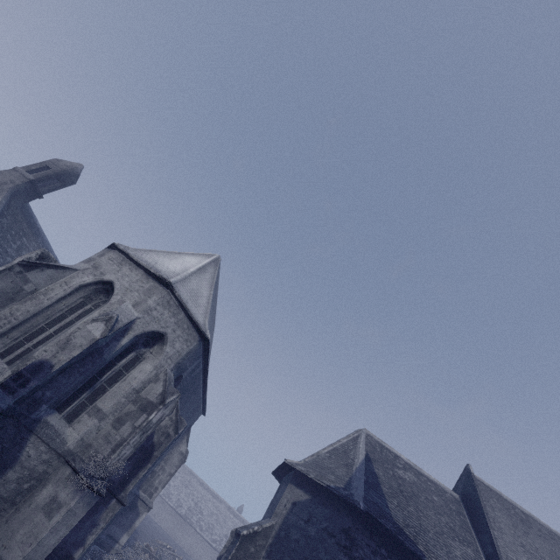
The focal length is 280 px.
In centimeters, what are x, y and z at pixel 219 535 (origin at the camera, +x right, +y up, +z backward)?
(-1058, -4453, -4872)

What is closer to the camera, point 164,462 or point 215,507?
point 164,462

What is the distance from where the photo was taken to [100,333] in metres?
7.84

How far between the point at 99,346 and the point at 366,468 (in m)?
12.9

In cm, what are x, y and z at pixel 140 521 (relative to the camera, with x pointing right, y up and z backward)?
(-754, -1302, -1512)

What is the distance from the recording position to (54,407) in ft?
26.4

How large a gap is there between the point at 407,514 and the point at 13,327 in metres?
16.4

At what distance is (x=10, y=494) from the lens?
23.1 ft

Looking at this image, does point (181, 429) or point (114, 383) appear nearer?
point (114, 383)

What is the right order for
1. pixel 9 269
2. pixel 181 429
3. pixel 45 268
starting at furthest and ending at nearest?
pixel 181 429
pixel 45 268
pixel 9 269

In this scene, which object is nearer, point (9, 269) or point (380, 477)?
point (9, 269)

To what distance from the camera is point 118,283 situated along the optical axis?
9.95 meters

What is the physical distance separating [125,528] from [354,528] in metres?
12.0

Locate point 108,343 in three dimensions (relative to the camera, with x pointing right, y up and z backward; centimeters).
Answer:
(-539, -200, -883)

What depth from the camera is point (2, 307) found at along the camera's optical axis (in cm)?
838

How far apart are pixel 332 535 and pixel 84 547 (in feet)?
28.1

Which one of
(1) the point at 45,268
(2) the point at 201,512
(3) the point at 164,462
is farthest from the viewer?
(2) the point at 201,512

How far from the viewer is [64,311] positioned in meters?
9.30

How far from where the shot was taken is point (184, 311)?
10758 millimetres

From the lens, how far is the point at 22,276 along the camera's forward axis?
8656 mm

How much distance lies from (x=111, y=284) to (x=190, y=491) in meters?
60.2

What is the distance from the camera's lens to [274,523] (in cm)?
1201

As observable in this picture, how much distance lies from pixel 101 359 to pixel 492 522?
18.8 metres
